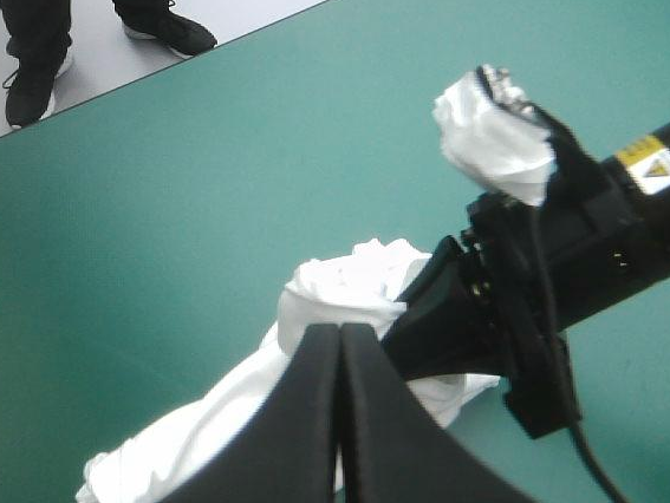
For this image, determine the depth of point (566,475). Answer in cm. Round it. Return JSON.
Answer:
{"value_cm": 42}
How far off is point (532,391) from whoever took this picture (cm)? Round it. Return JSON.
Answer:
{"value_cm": 25}
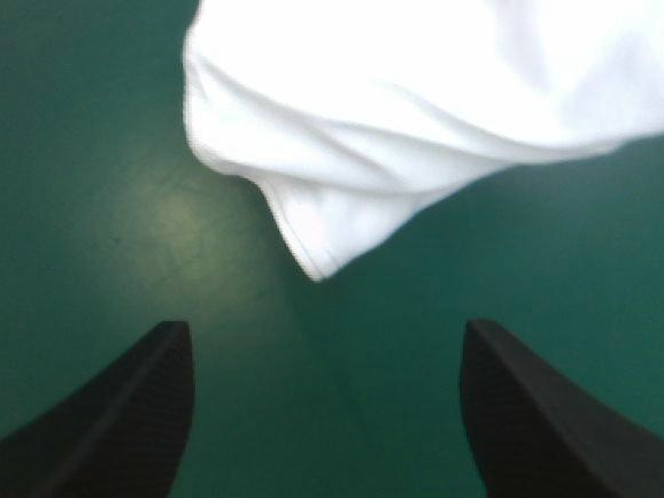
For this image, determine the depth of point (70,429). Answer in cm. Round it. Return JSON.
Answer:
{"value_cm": 8}
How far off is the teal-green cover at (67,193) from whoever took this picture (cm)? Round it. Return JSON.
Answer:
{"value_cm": 19}
